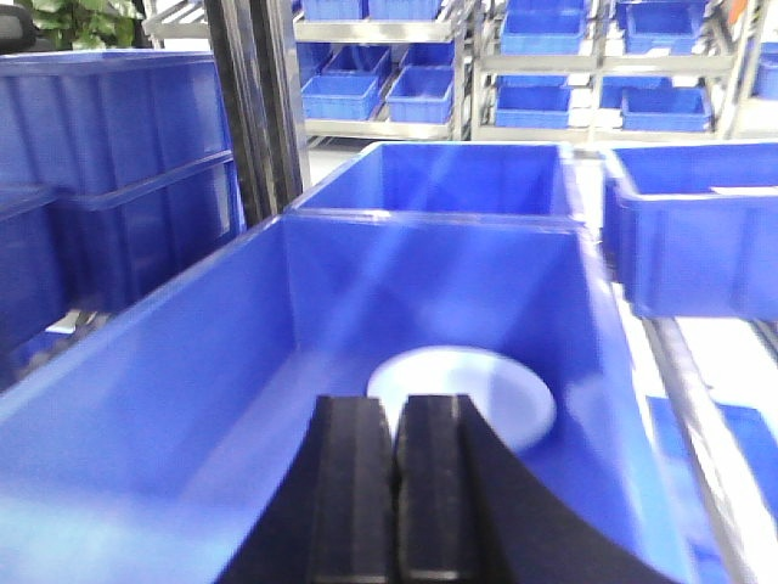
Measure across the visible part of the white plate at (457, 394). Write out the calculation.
Physical size: about 18.6 cm
Edges: (369, 383), (555, 407)
Apparent size = sqrt((555 - 369)^2 + (407 - 383)^2) = 188 px
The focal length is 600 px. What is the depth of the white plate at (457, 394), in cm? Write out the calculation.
Distance = focal length * physical size / apparent size = 600 * 18.6 / 188 = 59.4 cm
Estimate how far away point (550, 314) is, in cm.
64.1
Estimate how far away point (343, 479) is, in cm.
8.8
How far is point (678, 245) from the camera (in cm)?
76.0
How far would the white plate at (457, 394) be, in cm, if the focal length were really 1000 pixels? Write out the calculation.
Distance = focal length * physical size / apparent size = 1000 * 18.6 / 188 = 98.9 cm
